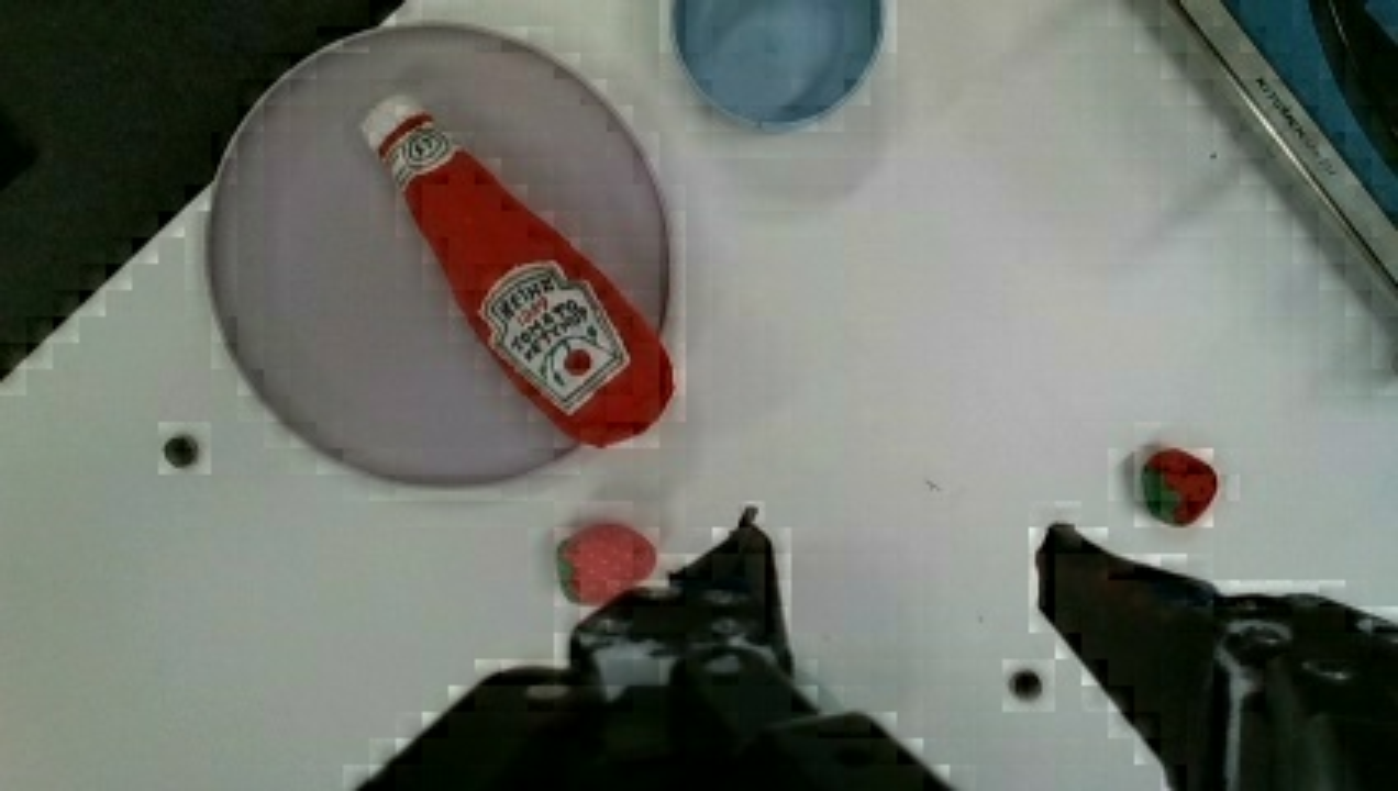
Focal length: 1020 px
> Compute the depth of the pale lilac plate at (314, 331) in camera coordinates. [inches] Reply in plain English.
The camera is separated from the pale lilac plate at (314, 331) by 21.2 in.
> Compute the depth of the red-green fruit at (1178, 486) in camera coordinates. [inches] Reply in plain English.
The camera is separated from the red-green fruit at (1178, 486) by 22.0 in.
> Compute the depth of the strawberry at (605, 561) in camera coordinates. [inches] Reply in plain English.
The camera is separated from the strawberry at (605, 561) by 21.4 in.
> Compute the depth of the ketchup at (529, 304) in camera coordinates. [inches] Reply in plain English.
The camera is separated from the ketchup at (529, 304) by 18.6 in.
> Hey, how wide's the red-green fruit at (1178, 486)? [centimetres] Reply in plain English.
The physical width of the red-green fruit at (1178, 486) comes out to 3.8 cm.
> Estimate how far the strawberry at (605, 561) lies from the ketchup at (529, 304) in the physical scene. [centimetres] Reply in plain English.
distance from the ketchup at (529, 304) to the strawberry at (605, 561) is roughly 15.2 cm
